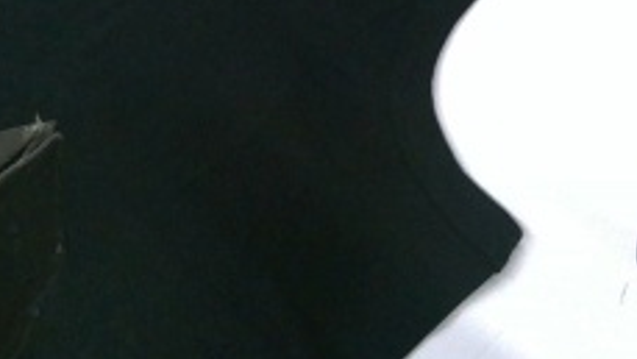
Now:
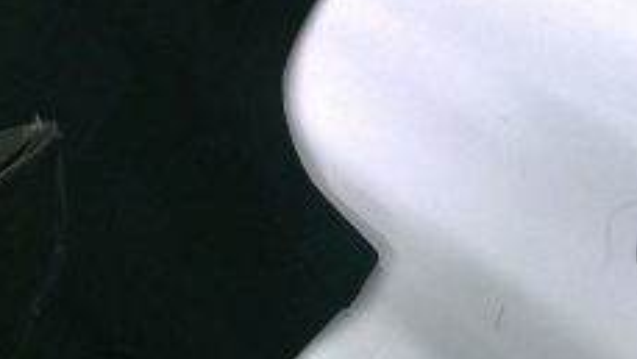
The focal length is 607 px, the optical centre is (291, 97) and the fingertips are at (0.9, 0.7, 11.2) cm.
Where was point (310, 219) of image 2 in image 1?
[462, 199]
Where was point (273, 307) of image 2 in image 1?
[434, 267]
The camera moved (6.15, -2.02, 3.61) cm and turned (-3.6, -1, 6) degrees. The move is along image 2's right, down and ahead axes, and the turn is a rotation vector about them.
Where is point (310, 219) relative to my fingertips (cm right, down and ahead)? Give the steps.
In image 1: (462, 199)
Lens distortion: small
With the camera's turn undone = (462, 199) rotated by (3.6, 1, -6) degrees = (480, 142)
Parallax in x = 480 - 310 = 170 px
Pixels from centre = 480 - 291 = 189 px
Depth = (focal length × move right - pixels from centre × move ahead) / parallax = (607 × 6.15 - 189 × 3.61) / 170 = (3733.05 - 682.29) / 170 = 3050.76 / 170 = 17.9 cm
Right of the camera = (x - centre x) × depth / focal length = (310 - 291) × 17.9 / 607 = 0.6 cm
Down from the camera = (y - centre y) × depth / focal length = (219 - 97) × 17.9 / 607 = 3.6 cm
From the fingertips = (right, down, depth) - fingertips = (0.6, 3.6, 17.9) - (0.9, 0.7, 11.2) = (-0.3, 2.9, 6.7) cm
Between the fingers? no
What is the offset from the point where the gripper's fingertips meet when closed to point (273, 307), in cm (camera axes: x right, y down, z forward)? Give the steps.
In image 1: (434, 267)
Lens distortion: small
With the camera's turn undone = (434, 267) rotated by (3.6, 1, -6) degrees = (458, 211)
Parallax in x = 458 - 273 = 185 px
Pixels from centre = 458 - 291 = 167 px
Depth = (focal length × move right - pixels from centre × move ahead) / parallax = (607 × 6.15 - 167 × 3.61) / 185 = (3733.05 - 602.87) / 185 = 3130.18 / 185 = 16.9 cm
Right of the camera = (x - centre x) × depth / focal length = (273 - 291) × 16.9 / 607 = -0.5 cm
Down from the camera = (y - centre y) × depth / focal length = (307 - 97) × 16.9 / 607 = 5.8 cm
From the fingertips = (right, down, depth) - fingertips = (-0.5, 5.8, 16.9) - (0.9, 0.7, 11.2) = (-1.4, 5.1, 5.7) cm
Between the fingers? no
